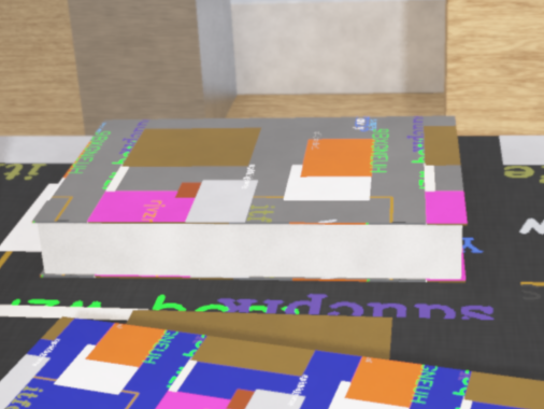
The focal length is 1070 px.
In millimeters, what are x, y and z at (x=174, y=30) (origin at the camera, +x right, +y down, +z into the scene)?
(-199, -355, 2188)

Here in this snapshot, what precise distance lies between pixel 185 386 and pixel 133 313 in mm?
113

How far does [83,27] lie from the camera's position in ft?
7.25

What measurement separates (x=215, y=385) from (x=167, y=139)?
24.0cm

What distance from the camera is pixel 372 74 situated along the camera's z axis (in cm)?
256.4

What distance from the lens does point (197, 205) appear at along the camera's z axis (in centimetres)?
49.4

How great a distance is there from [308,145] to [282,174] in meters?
0.04

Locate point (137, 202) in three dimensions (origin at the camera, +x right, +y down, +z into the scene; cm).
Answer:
(-6.3, -0.1, 49.9)

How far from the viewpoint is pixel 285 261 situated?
0.48m

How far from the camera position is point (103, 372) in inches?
14.39

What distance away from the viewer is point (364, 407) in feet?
1.12

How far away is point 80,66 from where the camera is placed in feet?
7.38

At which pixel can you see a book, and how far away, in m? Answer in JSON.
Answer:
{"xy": [261, 201], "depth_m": 0.493}

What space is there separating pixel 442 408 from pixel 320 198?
0.561 feet

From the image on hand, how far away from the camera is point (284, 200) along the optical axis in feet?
1.62
